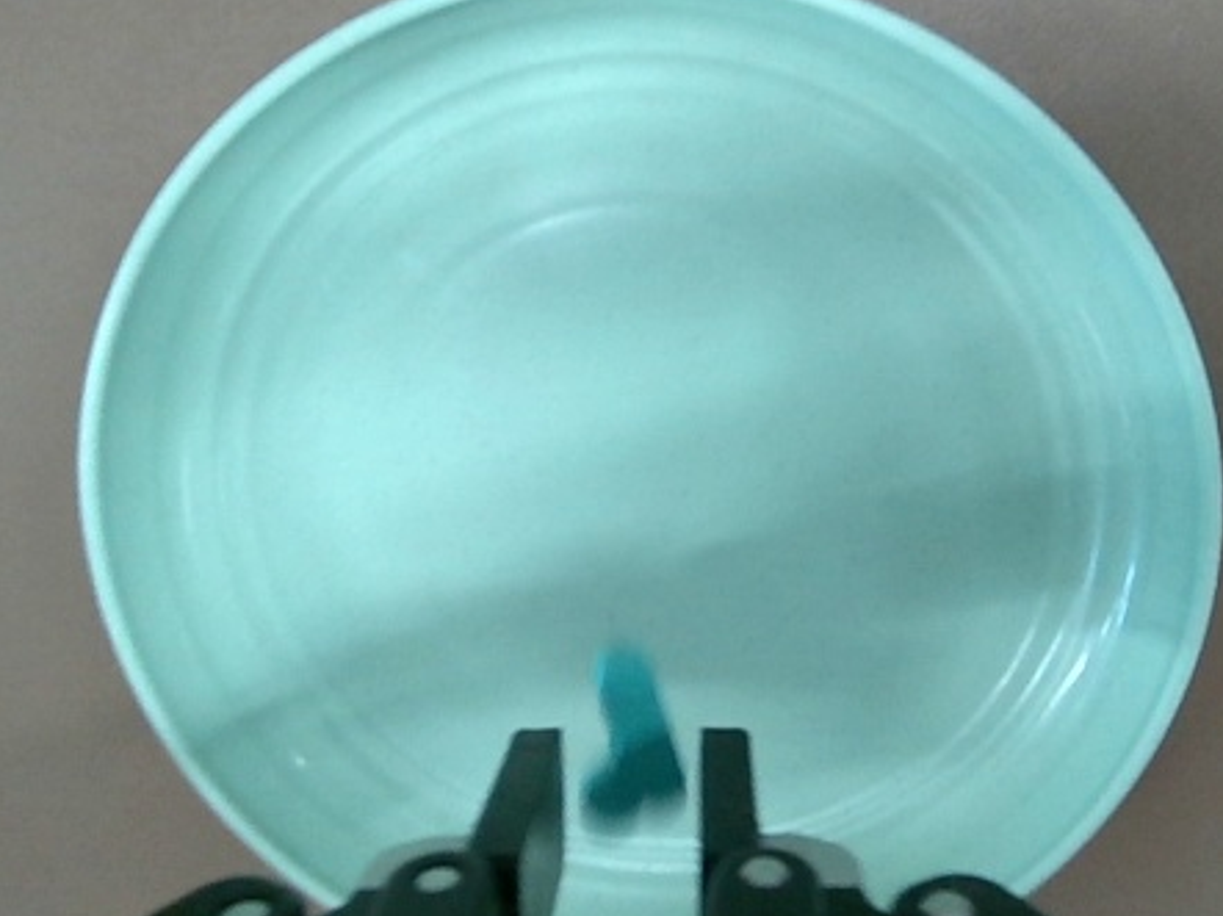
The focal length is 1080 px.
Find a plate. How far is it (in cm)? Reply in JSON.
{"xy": [659, 305], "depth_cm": 19.0}
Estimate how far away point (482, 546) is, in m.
0.204
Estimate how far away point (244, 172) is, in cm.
17.5
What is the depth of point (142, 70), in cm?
19.1
